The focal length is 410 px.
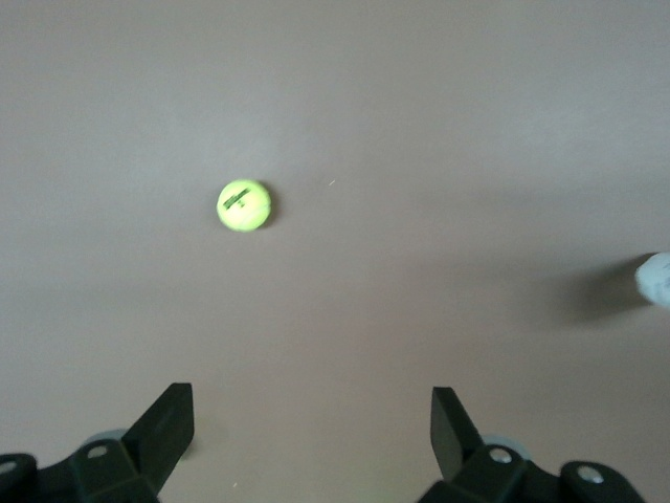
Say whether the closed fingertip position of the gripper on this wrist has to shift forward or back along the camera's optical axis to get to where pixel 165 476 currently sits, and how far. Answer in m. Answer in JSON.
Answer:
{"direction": "back", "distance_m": 0.035}

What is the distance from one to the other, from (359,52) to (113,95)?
1.154ft

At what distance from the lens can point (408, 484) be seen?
2.170 ft

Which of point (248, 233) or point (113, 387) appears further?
point (113, 387)

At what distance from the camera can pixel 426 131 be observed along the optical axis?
551mm

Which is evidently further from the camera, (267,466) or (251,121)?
(267,466)

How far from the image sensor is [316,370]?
0.63 m

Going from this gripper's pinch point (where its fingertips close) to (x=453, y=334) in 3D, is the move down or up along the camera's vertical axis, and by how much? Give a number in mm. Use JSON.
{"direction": "down", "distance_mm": 55}

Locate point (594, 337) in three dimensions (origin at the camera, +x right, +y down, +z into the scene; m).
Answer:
(0.376, 0.120, 0.591)

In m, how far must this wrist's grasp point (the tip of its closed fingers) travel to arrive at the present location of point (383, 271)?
0.44

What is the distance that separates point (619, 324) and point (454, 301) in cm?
24.0

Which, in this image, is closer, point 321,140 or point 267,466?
point 321,140

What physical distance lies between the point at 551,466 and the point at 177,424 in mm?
690

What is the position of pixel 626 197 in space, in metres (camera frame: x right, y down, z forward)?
(0.394, -0.080, 0.550)

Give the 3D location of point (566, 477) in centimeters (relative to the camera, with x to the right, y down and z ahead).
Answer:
(5.5, 5.3, 9.7)

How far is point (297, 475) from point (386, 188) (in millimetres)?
491

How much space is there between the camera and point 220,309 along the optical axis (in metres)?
0.62

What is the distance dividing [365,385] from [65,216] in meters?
0.53

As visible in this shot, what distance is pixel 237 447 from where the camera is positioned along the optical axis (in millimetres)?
671

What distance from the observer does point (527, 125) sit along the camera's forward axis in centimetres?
54.0

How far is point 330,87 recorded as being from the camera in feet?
1.80

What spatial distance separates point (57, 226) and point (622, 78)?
82.6 centimetres

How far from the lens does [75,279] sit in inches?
24.84

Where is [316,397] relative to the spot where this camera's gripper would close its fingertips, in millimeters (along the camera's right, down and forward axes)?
(-24, 162, 477)

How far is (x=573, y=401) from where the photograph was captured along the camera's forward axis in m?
0.61
